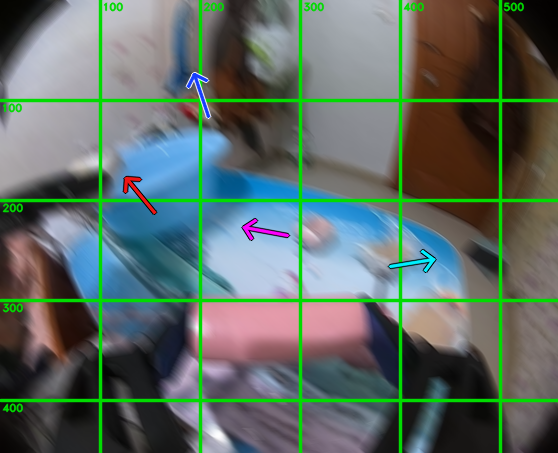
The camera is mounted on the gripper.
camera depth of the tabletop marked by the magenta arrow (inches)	11.5
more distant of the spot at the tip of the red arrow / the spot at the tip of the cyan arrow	spot at the tip of the red arrow
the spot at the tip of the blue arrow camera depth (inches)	31.1
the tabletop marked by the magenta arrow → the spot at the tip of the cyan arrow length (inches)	10.8
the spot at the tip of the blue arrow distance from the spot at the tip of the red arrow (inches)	34.6
